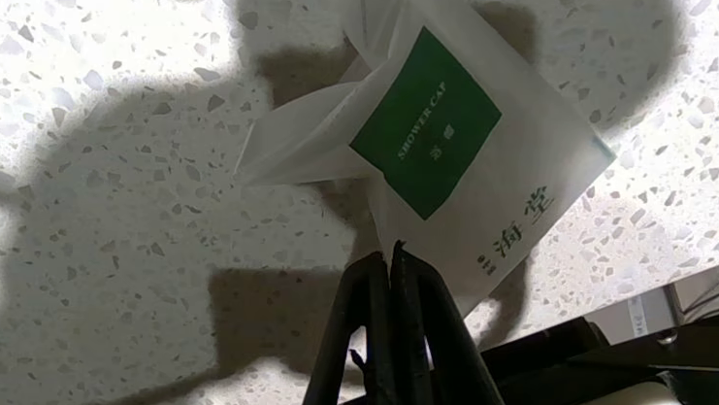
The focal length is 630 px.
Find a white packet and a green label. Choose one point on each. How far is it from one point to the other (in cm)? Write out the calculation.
White packet: at (476, 151), depth ≈ 13.7 cm
Green label: at (434, 119), depth ≈ 12.8 cm
Difference across the image ≈ 1.1 cm
Depth difference = 13.7 − 12.8 = 0.9 cm
Straight-line distance = √(difference across the image² + depth difference²) = √(1.1² + 0.9²) = 1.4 cm
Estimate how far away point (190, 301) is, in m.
0.19
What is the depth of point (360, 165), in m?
0.13
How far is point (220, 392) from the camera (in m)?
0.21
